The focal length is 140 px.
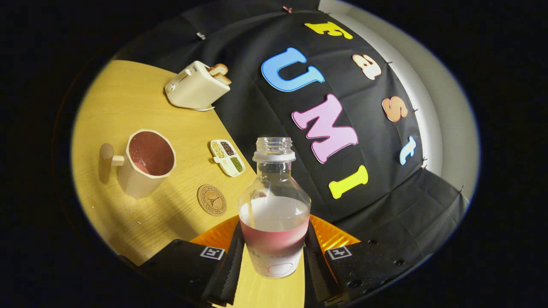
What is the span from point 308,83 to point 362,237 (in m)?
1.120

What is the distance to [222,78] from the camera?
376 mm

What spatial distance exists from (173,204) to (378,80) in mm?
1165

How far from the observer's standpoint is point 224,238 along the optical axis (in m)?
0.088

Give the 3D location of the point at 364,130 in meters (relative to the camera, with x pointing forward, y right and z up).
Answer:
(0.683, 0.496, 0.194)

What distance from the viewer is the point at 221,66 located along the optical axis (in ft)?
1.197

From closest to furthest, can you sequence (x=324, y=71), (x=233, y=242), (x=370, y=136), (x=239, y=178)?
1. (x=233, y=242)
2. (x=239, y=178)
3. (x=324, y=71)
4. (x=370, y=136)

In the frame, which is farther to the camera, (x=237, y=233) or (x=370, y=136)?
(x=370, y=136)

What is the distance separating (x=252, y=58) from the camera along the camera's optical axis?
0.573 meters

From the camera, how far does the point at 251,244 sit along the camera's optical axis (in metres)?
0.101

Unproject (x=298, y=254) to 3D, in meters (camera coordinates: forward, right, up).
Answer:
(0.110, 0.021, -0.111)

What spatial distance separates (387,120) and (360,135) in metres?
0.271

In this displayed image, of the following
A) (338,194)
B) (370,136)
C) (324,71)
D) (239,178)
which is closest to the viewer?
(239,178)

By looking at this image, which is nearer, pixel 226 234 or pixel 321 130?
pixel 226 234

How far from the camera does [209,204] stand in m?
0.260

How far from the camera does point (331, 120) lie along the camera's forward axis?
0.669 meters

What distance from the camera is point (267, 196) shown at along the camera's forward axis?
98 millimetres

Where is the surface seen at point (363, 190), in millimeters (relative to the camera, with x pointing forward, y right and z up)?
(795, 575, -238)

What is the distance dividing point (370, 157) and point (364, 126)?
21.9 cm

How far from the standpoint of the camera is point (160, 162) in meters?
0.148

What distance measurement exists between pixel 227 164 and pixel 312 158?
0.467 meters

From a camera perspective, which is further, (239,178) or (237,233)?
(239,178)

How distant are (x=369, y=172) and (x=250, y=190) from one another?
0.892 meters
